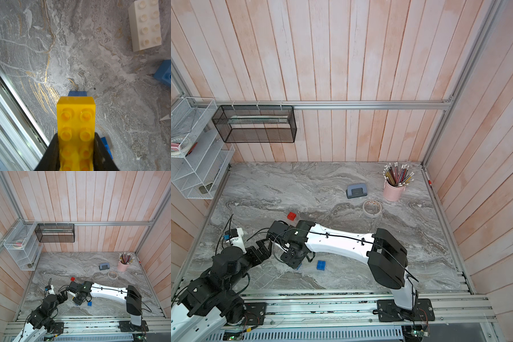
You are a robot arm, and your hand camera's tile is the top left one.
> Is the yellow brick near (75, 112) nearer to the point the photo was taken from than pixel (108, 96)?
Yes
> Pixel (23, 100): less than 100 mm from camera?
No
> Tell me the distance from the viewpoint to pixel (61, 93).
17.7 cm
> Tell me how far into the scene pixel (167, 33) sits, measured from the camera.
17.2 cm
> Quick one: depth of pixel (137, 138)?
20.3 cm
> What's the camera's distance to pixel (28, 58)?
16.2 cm
